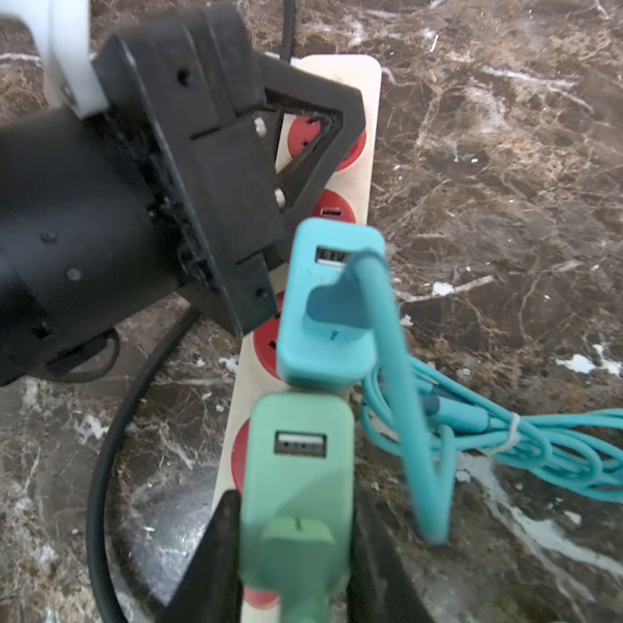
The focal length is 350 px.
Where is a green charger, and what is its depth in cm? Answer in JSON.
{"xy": [297, 498], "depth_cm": 7.7}
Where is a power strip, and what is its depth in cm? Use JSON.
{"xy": [353, 70], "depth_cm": 17.4}
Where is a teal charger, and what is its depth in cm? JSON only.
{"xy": [325, 349], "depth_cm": 8.7}
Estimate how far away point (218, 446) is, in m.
0.162
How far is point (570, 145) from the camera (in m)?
0.179
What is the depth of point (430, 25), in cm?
21.3
